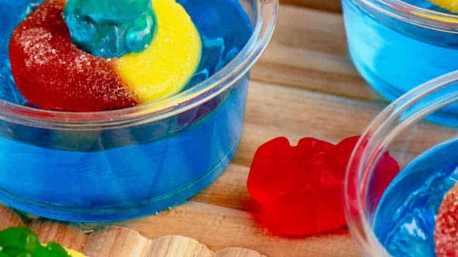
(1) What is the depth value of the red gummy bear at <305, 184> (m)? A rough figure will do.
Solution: 0.40 meters
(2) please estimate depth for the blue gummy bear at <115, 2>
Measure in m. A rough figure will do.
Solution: 0.39 meters
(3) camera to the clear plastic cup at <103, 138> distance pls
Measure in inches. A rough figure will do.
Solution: 15 inches
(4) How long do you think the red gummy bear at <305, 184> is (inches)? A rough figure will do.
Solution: 1 inch
